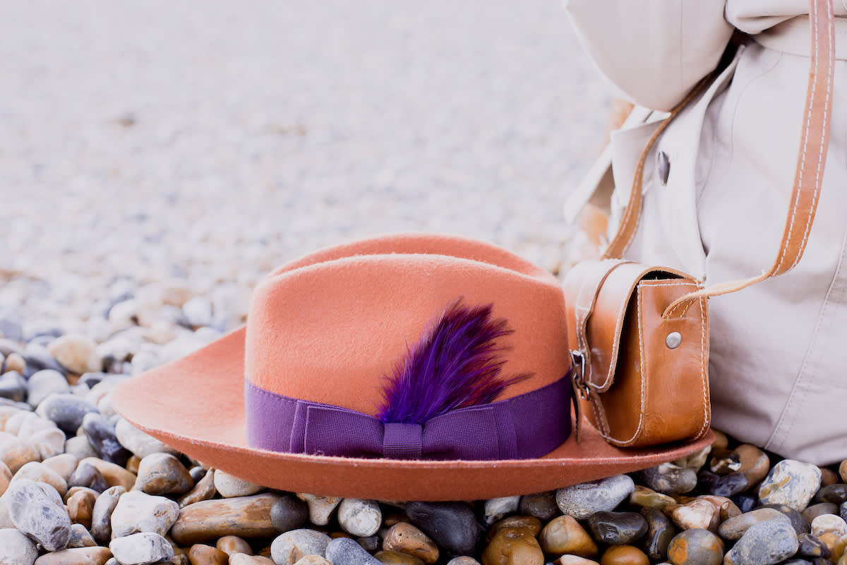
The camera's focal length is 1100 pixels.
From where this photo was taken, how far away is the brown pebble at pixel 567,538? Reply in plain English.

63.5cm.

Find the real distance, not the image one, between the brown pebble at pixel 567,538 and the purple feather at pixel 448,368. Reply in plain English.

About 12.3cm, straight-line.

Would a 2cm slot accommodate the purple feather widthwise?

no

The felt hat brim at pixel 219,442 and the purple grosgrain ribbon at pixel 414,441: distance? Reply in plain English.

It comes to 11.6cm.

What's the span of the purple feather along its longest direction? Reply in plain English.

9.0cm end to end.

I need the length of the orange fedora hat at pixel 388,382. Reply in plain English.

I'd say 33.4cm.

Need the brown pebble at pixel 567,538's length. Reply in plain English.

3.4cm.

